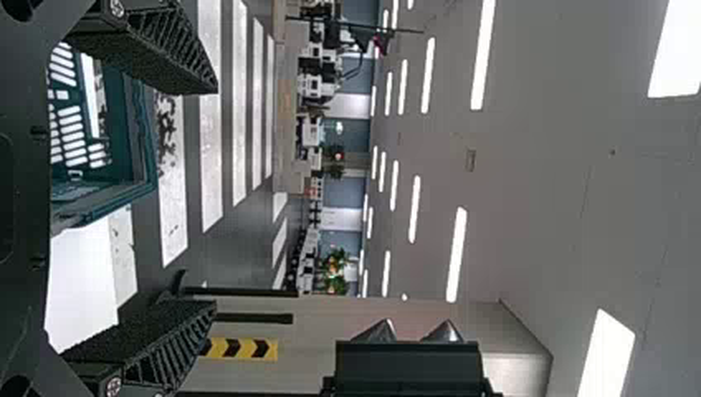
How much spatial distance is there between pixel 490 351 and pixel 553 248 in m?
0.856

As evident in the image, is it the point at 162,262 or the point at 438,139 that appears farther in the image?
the point at 438,139

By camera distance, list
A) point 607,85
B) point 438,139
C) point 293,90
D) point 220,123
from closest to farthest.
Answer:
point 607,85 < point 220,123 < point 438,139 < point 293,90

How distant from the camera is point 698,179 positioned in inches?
60.97

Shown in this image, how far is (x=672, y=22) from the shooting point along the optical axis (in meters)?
1.717

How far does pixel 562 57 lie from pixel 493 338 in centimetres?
210.9

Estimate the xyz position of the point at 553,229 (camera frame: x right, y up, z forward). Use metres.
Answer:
(1.456, -0.233, 2.566)

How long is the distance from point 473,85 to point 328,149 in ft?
26.976

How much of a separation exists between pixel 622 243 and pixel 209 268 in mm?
3170

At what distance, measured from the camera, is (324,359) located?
241.6cm

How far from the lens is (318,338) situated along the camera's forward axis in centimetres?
256.5

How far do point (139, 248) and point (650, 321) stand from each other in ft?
9.029

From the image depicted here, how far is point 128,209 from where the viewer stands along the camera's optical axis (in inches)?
76.66

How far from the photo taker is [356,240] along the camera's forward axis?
1227.5 centimetres

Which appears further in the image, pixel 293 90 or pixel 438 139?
pixel 293 90

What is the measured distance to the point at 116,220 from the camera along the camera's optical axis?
6.073ft

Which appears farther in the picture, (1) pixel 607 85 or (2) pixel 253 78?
(2) pixel 253 78

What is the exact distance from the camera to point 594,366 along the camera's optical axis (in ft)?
6.829

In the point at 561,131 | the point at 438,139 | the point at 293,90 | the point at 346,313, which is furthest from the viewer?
the point at 293,90

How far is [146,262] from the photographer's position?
7.143ft

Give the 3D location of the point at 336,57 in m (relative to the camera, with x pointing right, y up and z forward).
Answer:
(-0.383, 3.752, 9.594)

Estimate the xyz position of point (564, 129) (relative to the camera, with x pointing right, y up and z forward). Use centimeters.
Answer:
(149.2, 46.8, 248.5)

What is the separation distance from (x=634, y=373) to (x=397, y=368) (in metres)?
1.230
